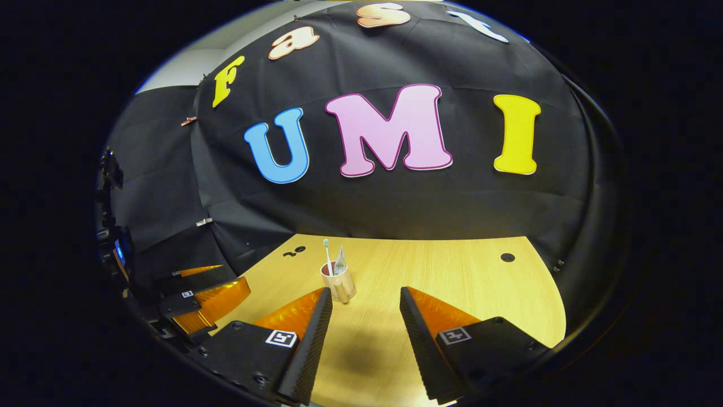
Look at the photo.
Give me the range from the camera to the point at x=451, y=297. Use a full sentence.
The estimated depth of the point at x=451, y=297 from the camera is 37.5 cm.

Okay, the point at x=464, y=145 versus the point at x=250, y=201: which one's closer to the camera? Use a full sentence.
For the point at x=464, y=145 versus the point at x=250, y=201, closer to the camera is the point at x=464, y=145.

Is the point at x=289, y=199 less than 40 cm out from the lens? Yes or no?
no

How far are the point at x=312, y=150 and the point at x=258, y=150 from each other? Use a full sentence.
The Euclidean distance from the point at x=312, y=150 to the point at x=258, y=150 measures 26.6 cm.

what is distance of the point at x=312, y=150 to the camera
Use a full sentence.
The camera sees the point at x=312, y=150 at a depth of 58.1 cm.

